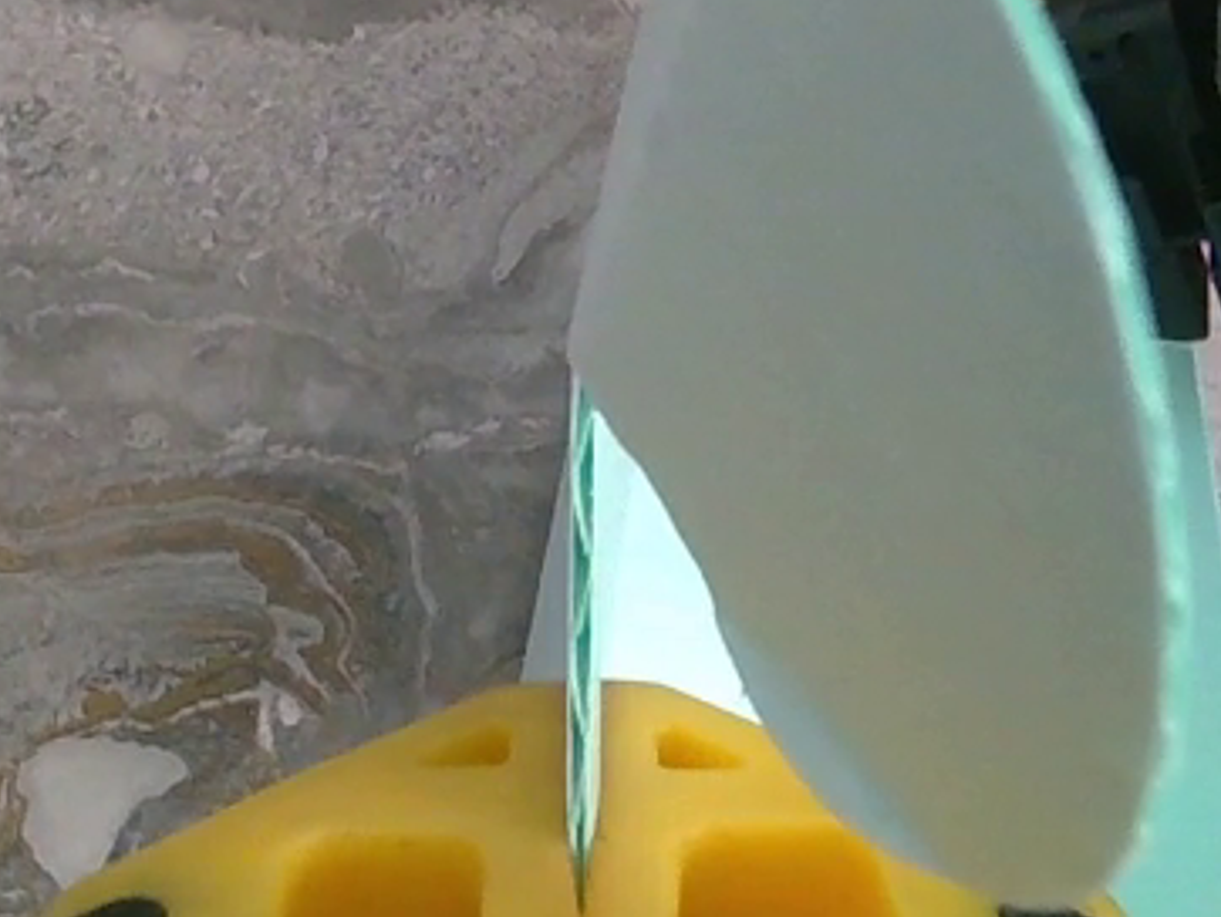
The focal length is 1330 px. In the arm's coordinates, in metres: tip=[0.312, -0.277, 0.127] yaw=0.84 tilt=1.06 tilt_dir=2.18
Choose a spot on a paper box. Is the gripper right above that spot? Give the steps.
Paper box: at (878, 305)
Spot straight below the gripper: (574, 769)
Error right in the picture ≈ -0.010 m (measured in the arm's xy plane; from this camera angle, the point appears right of the landing spot)
Error up in the picture ≈ 0.006 m
Picture right, in the arm's axes = (cos(yaw), sin(yaw)) = (cos(0.84), sin(0.84)) = (0.667, 0.745)
Picture up, in the arm's axes = (-sin(yaw), cos(yaw)) = (-0.745, 0.667)
Move = error right × picture right + error up × picture up = -0.010 × (0.667, 0.745) + 0.006 × (-0.745, 0.667) = (-0.011, -0.003) m
Target = tip + move = (0.312, -0.277) + (-0.011, -0.003) = (0.301, -0.280) m
Length of the move = √((-0.011)² + (-0.003)²) = 0.011 m
Lined up (within 0.02 m)? 0.011 < 0.02, so yes
